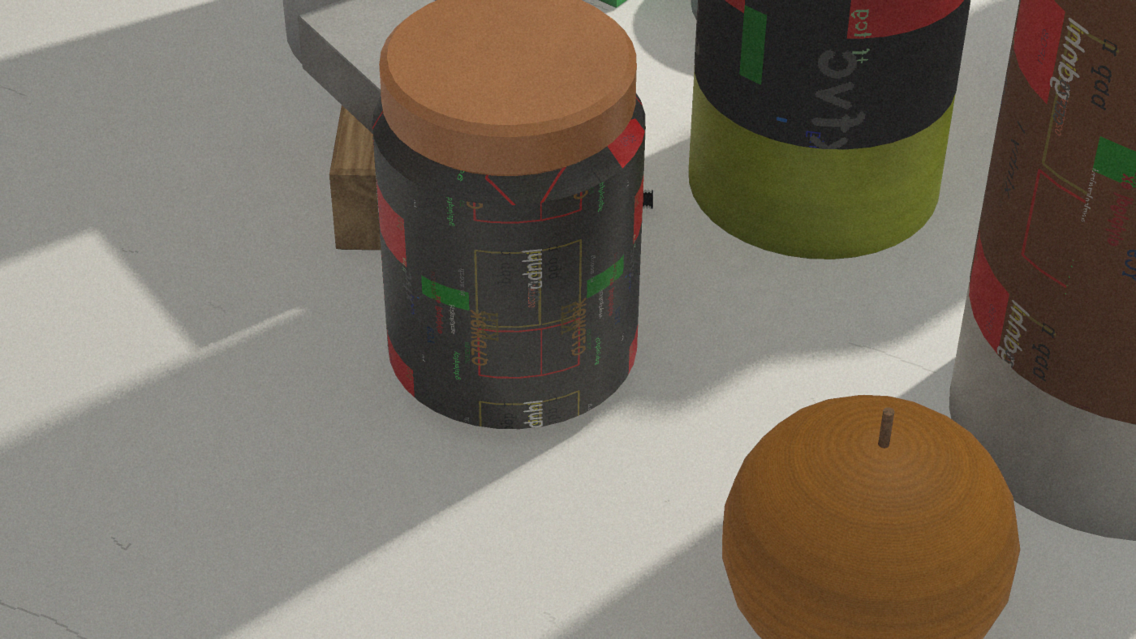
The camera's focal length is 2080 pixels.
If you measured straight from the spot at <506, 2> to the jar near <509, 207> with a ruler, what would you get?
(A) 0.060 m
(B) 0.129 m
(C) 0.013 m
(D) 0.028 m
A
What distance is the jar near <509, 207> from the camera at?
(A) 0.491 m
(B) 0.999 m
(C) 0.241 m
A
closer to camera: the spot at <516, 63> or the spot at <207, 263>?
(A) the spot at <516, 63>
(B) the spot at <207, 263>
A
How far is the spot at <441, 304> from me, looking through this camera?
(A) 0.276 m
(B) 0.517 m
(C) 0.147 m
B
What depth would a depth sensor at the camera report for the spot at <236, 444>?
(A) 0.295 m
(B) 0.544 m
B
